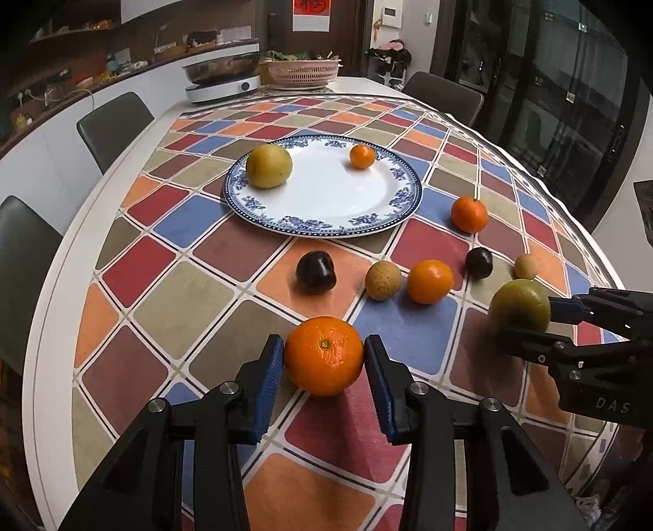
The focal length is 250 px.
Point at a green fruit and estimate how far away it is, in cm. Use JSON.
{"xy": [520, 304], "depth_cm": 12.2}
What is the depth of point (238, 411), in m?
0.070
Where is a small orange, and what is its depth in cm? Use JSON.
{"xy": [361, 156], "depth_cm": 26.8}
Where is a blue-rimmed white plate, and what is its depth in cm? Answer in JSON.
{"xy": [326, 235], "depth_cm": 19.6}
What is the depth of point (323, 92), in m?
0.603
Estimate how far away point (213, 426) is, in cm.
5.9
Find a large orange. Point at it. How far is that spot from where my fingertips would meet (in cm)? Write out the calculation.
Where the fingertips would meet: at (323, 343), depth ≈ 13.1 cm
Large orange: at (324, 355), depth ≈ 10.7 cm
Forward = object depth − fingertip depth = 10.7 − 13.1 = -2.4 cm
Right of the fingertips ≈ 0.0 cm
Down from the fingertips ≈ 0.0 cm
Distance = √(forward² + right² + down²) = √((-2.4)² + 0.0² + 0.0²) = 2.4 cm
